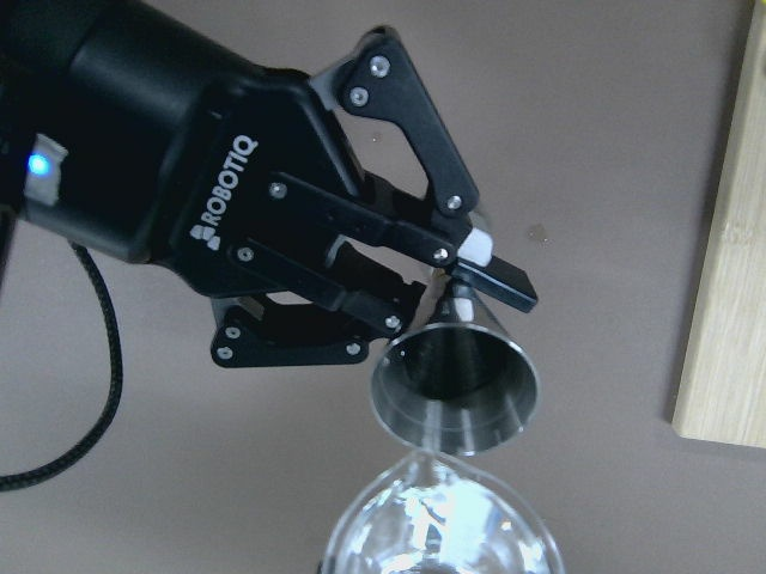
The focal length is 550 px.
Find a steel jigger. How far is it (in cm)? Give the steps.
Pixel: (455, 383)
Edges: (406, 335), (505, 440)
Size in pixels = sqrt((505 - 406)**2 + (440 - 335)**2) = 144 px
Actual size ~ 4.3 cm
Distance = focal length * actual size / size in pixels = 550 * 4.3 / 144 = 16.4 cm
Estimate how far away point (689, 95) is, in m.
0.341
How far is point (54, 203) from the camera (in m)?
0.154
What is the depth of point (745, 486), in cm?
39.3
